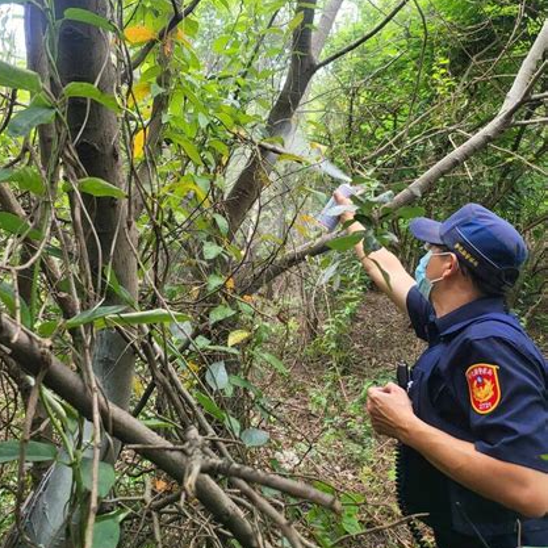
Not the pixel distance, the real one: how far is the blue face mask at (423, 274) from the surface at (496, 283)?
Answer:
0.30 m
I'd like the distance from the camera to the navy blue cap at (477, 242).
Answer:
1.28 m
Tell me the distance from the viewpoint to the red and white arm badge at (484, 387).
Answer:
1.10 m
Looking at this photo, would you say the blue face mask at (423, 274) is nearer to the camera than the surface at (501, 390)?
Answer:
No
What's the z-distance of the surface at (496, 283) from the camera?
Answer:
1.28 m
Camera distance of the surface at (394, 415)?
Answer:
1.20 m
what is distance of the surface at (479, 352) to the camera
Answer:
1.13 m
